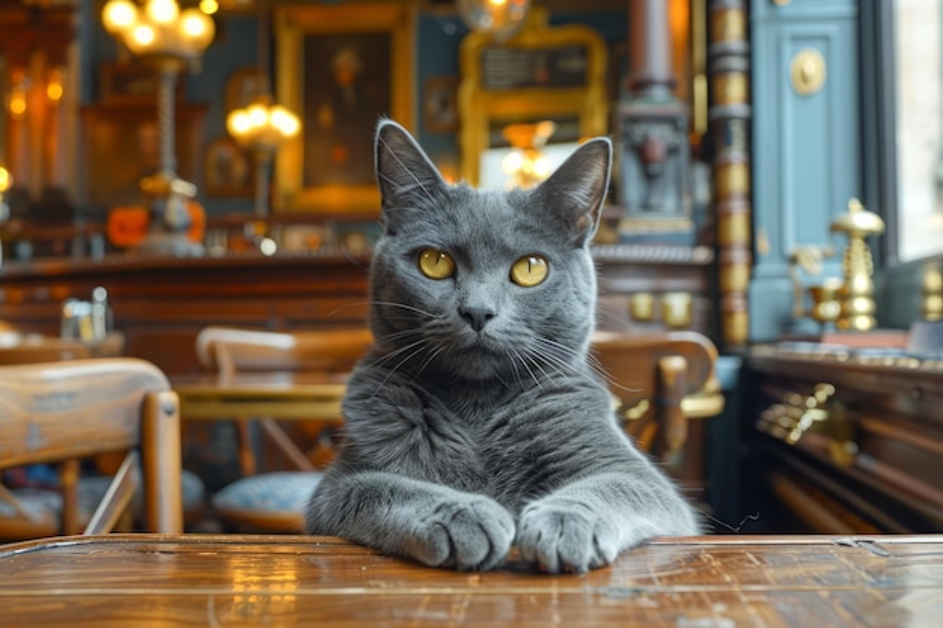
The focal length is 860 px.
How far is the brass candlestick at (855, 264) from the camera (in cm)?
248.4
